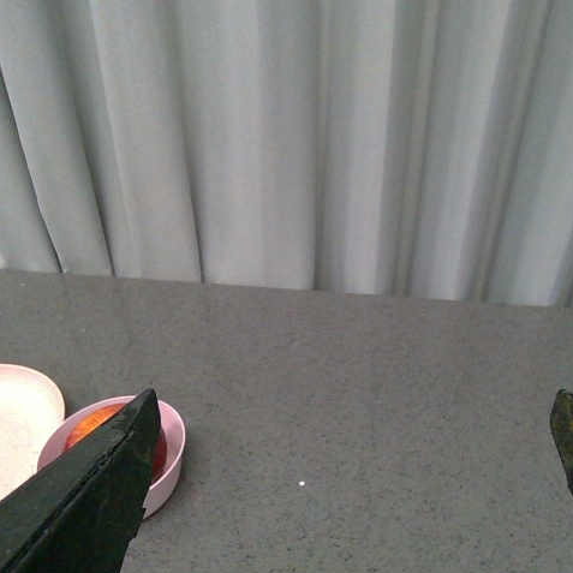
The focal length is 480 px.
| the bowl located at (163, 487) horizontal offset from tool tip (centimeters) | left by 12 |
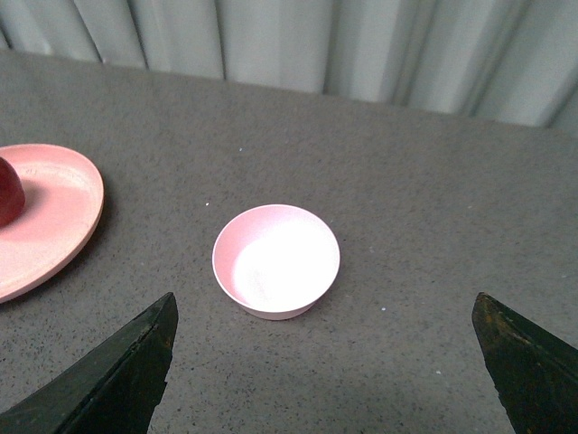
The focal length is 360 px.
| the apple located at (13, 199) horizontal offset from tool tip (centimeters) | left by 31 |
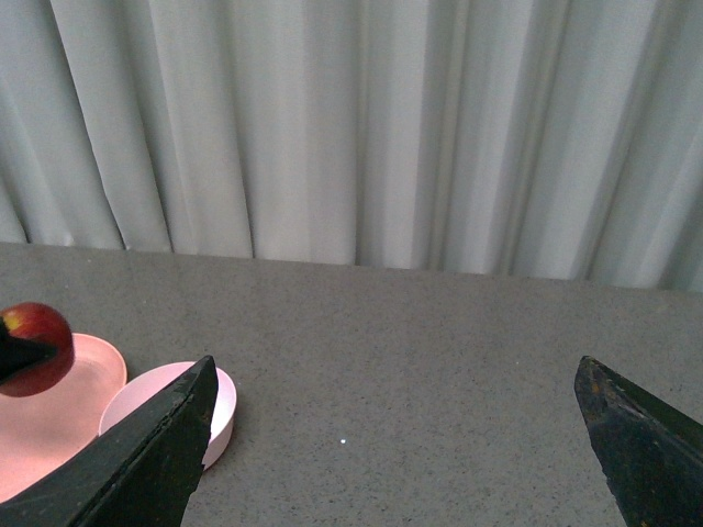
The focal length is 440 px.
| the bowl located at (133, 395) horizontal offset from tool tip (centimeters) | left by 23 |
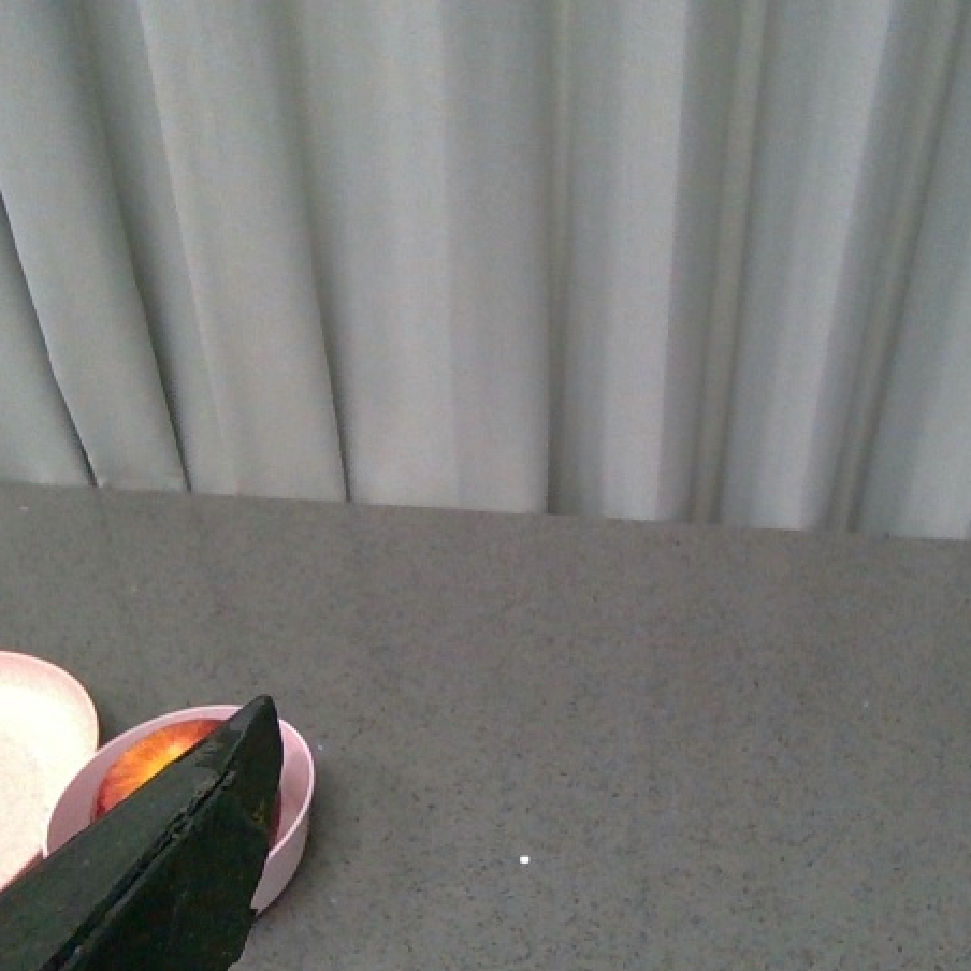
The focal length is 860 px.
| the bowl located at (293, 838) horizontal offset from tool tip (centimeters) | left by 12 |
